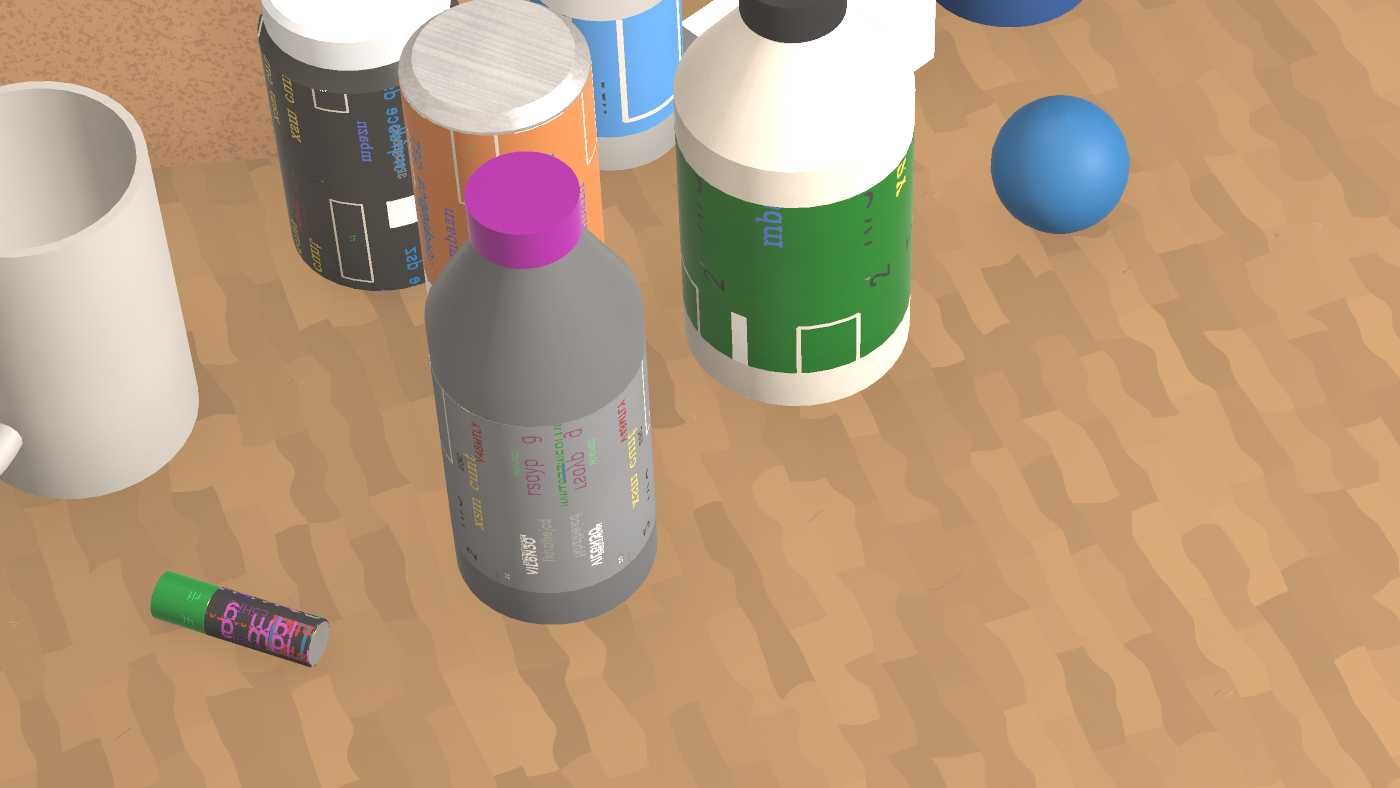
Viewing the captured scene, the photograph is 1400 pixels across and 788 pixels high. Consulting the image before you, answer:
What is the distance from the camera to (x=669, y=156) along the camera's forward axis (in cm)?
111.3

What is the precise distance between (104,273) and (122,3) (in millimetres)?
129

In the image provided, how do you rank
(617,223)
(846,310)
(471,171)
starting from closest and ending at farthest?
(471,171), (846,310), (617,223)

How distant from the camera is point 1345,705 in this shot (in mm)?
966

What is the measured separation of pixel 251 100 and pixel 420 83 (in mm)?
166

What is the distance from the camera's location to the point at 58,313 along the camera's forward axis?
968 millimetres

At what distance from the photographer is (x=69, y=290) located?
3.159 feet

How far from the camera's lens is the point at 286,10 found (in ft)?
3.285

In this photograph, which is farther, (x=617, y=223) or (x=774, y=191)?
(x=617, y=223)

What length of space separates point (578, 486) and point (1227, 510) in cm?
19.7

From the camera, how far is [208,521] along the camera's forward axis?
1.021 m

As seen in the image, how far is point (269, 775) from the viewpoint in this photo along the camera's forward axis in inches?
37.84

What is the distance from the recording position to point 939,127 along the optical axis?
1.118 meters

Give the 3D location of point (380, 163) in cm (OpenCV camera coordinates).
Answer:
(-9.4, -6.8, 102.9)

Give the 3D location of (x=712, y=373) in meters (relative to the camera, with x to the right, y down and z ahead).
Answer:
(0.004, -0.006, 1.050)

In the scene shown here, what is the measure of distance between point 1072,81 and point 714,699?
270 millimetres

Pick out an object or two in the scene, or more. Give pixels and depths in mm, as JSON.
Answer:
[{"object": "battery", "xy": [240, 618], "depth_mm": 980}, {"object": "ball", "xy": [1060, 164], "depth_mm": 1054}]

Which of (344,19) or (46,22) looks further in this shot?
(46,22)
